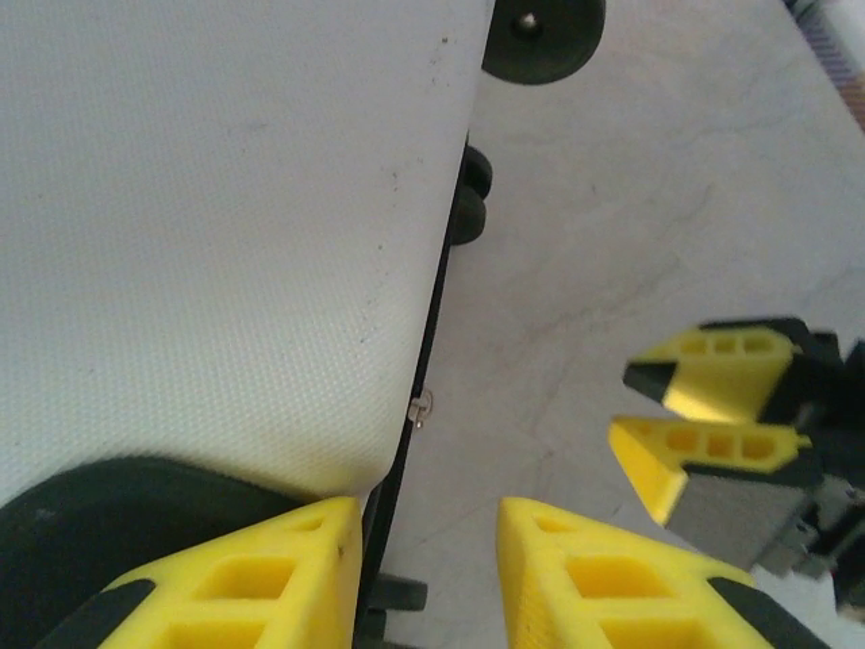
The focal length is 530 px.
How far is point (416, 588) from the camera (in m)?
0.285
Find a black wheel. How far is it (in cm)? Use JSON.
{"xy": [469, 219], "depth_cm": 33.1}
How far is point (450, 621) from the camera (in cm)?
28.4
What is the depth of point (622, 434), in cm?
20.7
